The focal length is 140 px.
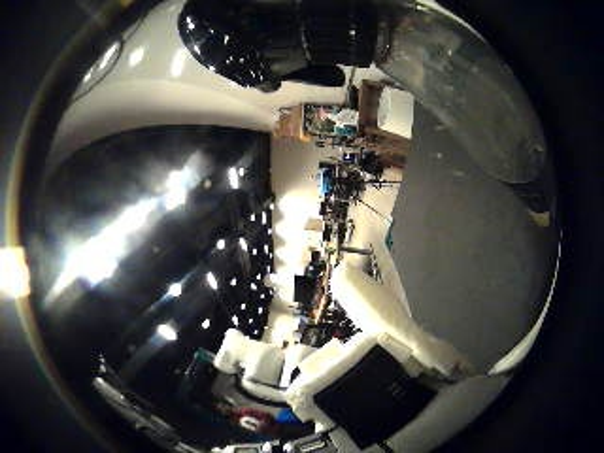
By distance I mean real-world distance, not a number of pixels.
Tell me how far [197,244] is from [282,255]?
437.4 cm

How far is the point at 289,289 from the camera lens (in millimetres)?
7388

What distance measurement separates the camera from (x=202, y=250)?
10.939 feet

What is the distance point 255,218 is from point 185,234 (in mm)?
2877

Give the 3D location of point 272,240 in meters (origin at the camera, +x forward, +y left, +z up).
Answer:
(6.979, 1.354, -0.852)

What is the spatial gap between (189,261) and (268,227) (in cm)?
393.5

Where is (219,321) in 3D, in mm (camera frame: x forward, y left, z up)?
(3952, 2794, -3427)

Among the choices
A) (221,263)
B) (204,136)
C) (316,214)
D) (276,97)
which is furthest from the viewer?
(316,214)

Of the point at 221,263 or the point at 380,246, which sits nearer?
the point at 380,246

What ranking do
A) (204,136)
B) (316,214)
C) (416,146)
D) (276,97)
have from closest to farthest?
1. (416,146)
2. (276,97)
3. (204,136)
4. (316,214)

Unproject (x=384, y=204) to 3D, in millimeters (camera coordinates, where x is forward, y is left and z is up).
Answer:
(2230, -1426, 317)

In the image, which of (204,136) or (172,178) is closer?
(172,178)

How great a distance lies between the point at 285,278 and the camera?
7.38 metres

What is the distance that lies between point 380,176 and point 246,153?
4052mm

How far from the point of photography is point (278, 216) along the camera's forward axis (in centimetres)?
641.9

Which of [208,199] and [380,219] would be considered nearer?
[380,219]

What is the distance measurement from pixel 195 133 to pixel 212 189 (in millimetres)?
1490

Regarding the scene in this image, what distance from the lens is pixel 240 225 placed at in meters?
4.72

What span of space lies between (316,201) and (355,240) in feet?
8.17

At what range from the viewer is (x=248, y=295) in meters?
5.51

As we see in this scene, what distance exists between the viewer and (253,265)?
18.903 ft

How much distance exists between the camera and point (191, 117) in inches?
68.76

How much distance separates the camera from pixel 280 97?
1366 millimetres
